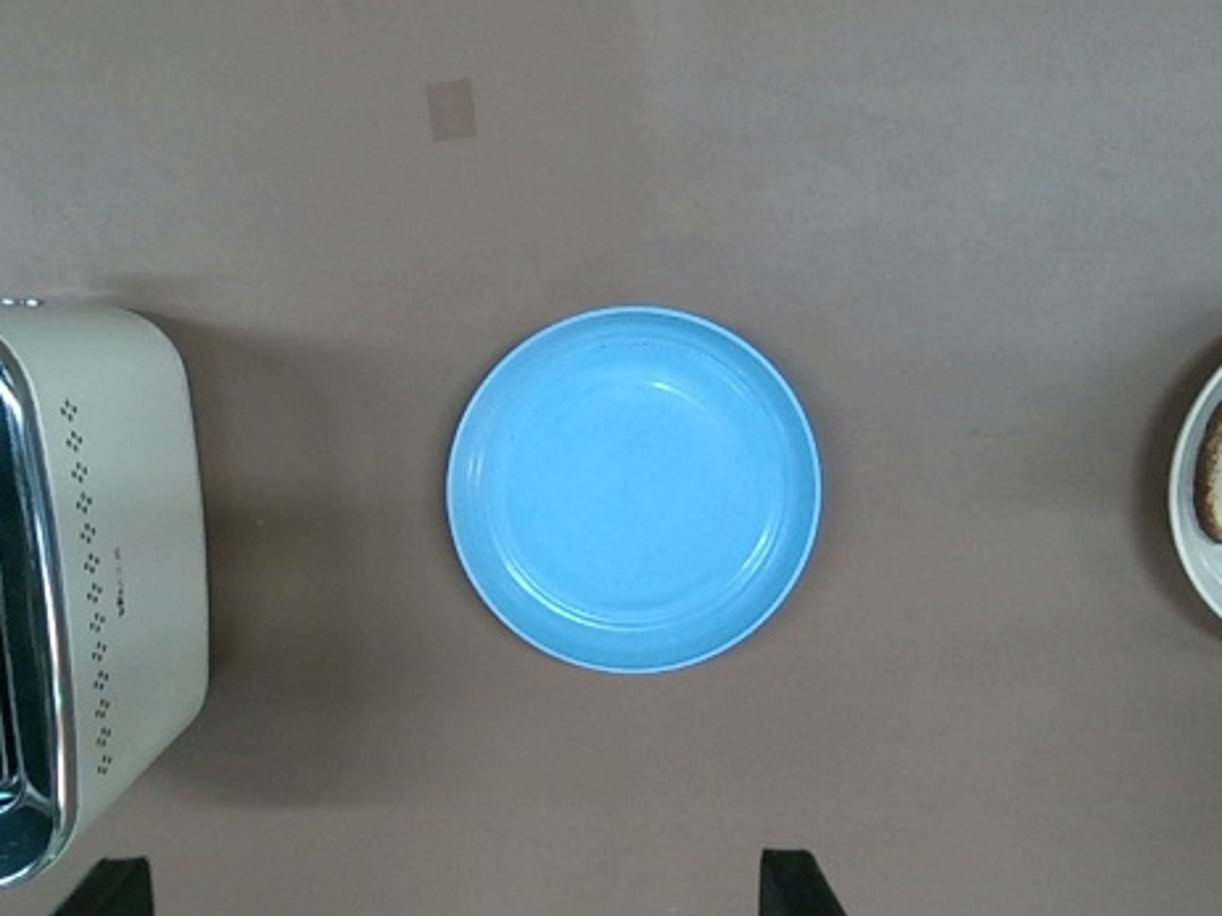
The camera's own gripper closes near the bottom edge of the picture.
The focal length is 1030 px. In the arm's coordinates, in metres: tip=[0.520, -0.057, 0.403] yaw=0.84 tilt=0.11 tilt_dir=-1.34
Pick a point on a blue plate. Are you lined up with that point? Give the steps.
Blue plate: pixel (634, 455)
Spot straight below the gripper: (557, 468)
Gap right in the picture ≈ 0.042 m
Gap up in the picture ≈ 0.007 m
Picture right, in the arm's axes = (cos(yaw), sin(yaw)) = (cos(0.84), sin(0.84)) = (0.667, 0.745)
Picture up, in the arm's axes = (-sin(yaw), cos(yaw)) = (-0.745, 0.667)
Move = gap right · picture right + gap up · picture up = 0.042 · (0.667, 0.745) + 0.007 · (-0.745, 0.667) = (0.023, 0.036) m
Goal = tip + move = (0.520, -0.057) + (0.023, 0.036) = (0.543, -0.021) m
Length of the move = √(0.023² + 0.036²) = 0.043 m
Lined up (within 0.02 m)? 0.043 ≥ 0.02, so no
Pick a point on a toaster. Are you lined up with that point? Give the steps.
Toaster: pixel (1, 447)
Spot straight below the gripper: (557, 468)
Gap right in the picture ≈ -0.210 m
Gap up in the picture ≈ 0.038 m
Picture right, in the arm's axes = (cos(yaw), sin(yaw)) = (cos(0.84), sin(0.84)) = (0.667, 0.745)
Picture up, in the arm's axes = (-sin(yaw), cos(yaw)) = (-0.745, 0.667)
Move = gap right · picture right + gap up · picture up = -0.210 · (0.667, 0.745) + 0.038 · (-0.745, 0.667) = (-0.168, -0.131) m
Goal = tip + move = (0.520, -0.057) + (-0.168, -0.131) = (0.352, -0.188) m
Length of the move = √((-0.168)² + (-0.131)²) = 0.213 m
Lined up (within 0.02 m)? 0.213 ≥ 0.02, so no
